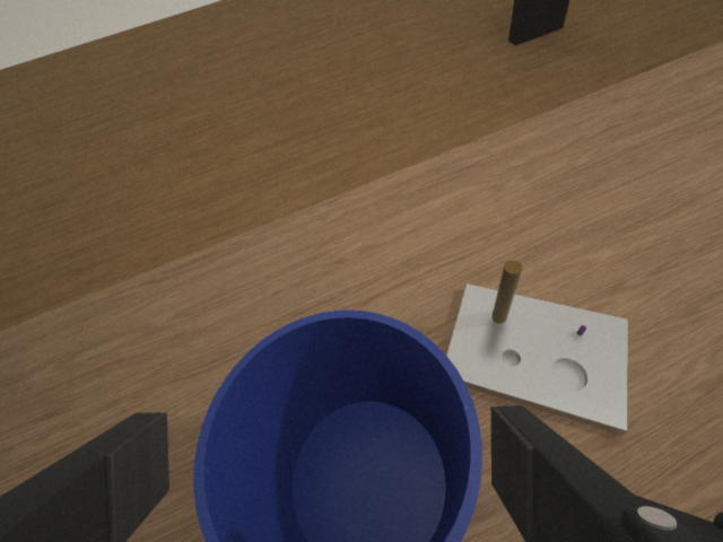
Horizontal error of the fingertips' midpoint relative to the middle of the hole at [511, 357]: 13cm
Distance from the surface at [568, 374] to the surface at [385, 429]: 14cm
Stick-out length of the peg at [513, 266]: 7cm
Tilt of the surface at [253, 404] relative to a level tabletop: 88 deg
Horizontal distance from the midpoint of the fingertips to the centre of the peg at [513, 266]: 16cm
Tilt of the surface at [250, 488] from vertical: 3 deg
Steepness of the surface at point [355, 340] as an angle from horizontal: 88 deg
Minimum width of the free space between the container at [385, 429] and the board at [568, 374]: 3cm
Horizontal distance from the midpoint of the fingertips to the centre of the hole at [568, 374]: 15cm
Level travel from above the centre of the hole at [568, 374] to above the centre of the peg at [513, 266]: 6cm
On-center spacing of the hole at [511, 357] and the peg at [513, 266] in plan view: 3cm
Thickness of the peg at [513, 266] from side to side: 1cm
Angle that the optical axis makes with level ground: 52 deg
